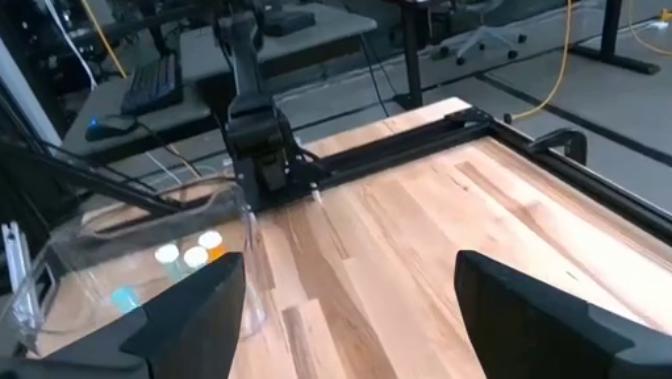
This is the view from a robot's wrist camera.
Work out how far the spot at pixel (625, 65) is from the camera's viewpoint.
~291.1 centimetres
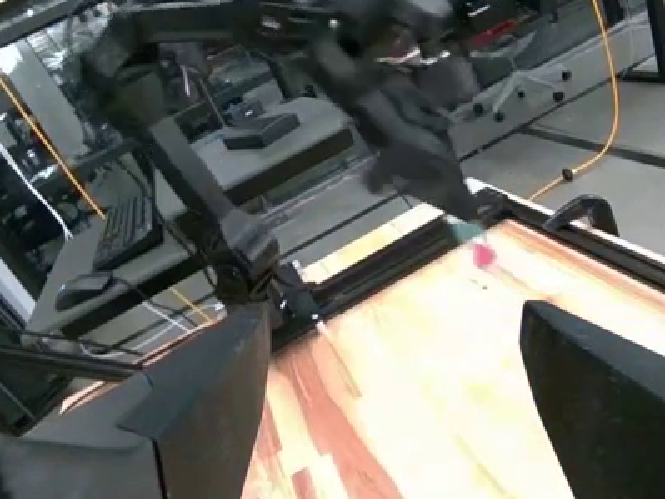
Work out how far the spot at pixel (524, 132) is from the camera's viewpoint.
~331.0 centimetres
